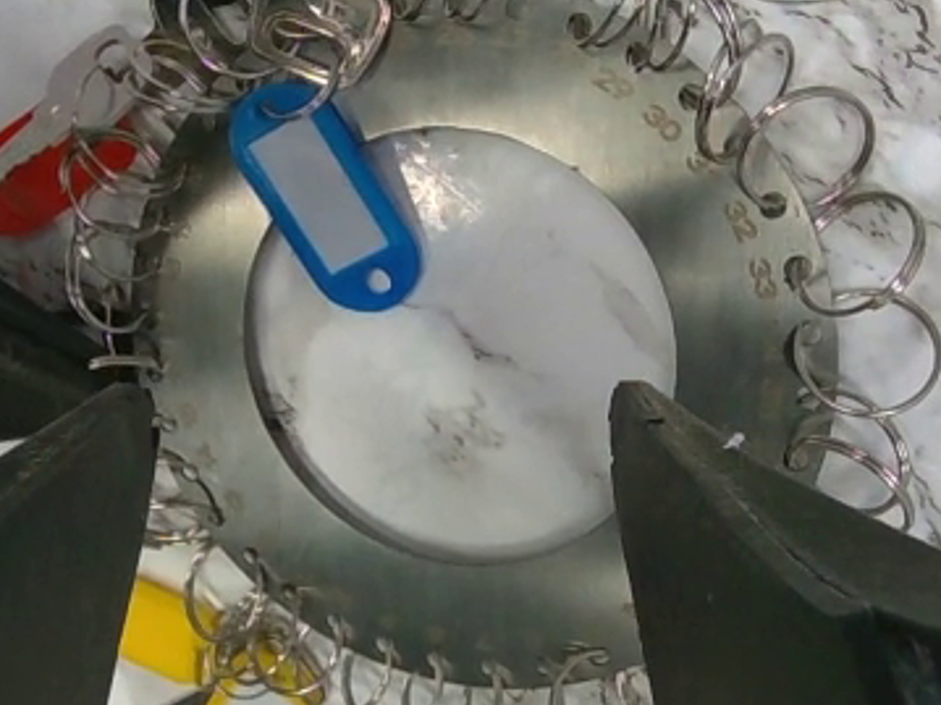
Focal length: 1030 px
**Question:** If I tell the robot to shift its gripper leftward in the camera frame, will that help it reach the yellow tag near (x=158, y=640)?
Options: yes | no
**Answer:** yes

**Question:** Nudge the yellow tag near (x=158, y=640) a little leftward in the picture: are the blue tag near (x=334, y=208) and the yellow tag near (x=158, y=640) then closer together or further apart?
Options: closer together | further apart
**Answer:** further apart

